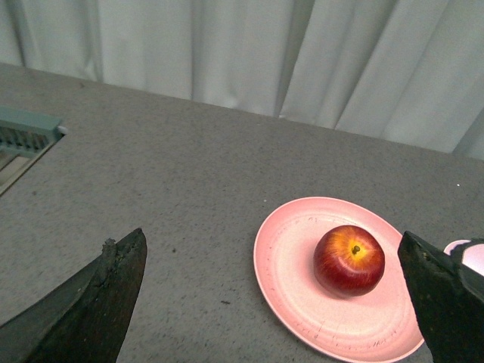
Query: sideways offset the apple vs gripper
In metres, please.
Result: right: 0.108
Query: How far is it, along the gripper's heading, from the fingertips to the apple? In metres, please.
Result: 0.166
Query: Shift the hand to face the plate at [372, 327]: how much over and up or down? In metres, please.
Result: right: 0.142 / down: 0.249
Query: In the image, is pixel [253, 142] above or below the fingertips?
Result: above
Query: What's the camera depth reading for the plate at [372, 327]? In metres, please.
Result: 0.348
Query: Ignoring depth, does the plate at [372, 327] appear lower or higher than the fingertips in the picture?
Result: lower
